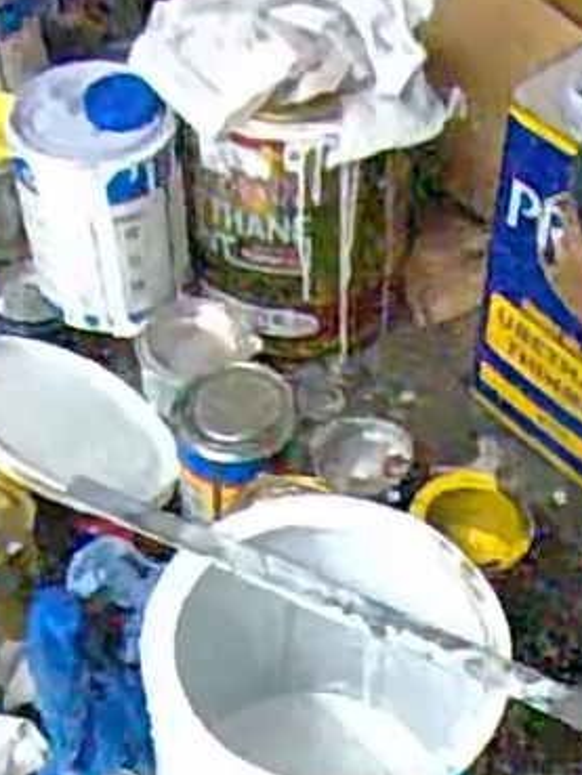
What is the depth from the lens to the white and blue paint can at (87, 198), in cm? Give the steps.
Edges: (84, 60), (117, 337)
Actual size parallel to the image plane ≈ 17.7 cm
Apparent size = √((117 - 84)² + (337 - 60)²) = 279 px
Focal length ≈ 1360 px
Depth = focal length · actual size / apparent size = 1360 · 17.7 / 279 = 86.3 cm
